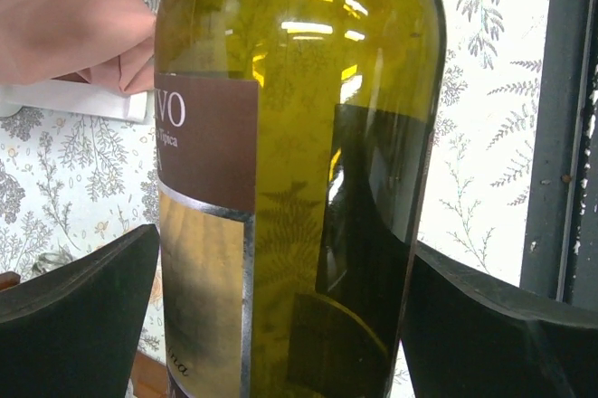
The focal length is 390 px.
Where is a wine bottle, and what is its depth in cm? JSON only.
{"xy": [299, 45], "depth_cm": 7.1}
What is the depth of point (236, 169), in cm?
7.8
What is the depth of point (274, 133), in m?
0.07
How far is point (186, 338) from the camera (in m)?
0.10
